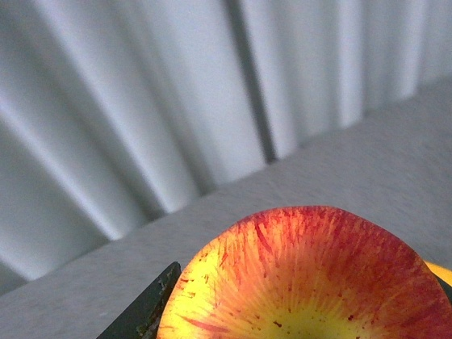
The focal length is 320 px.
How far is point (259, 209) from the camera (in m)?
0.391
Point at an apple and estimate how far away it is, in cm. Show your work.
Pixel: (315, 299)
Opposite edges: (170, 296), (446, 296)
Apparent span = 446 - 170 = 276 px
Actual span ≈ 5.8 cm
Depth = focal length * actual span / apparent span = 320 * 5.8 / 276 = 6.7 cm
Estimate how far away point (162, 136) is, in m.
0.392
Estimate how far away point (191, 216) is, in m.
0.407
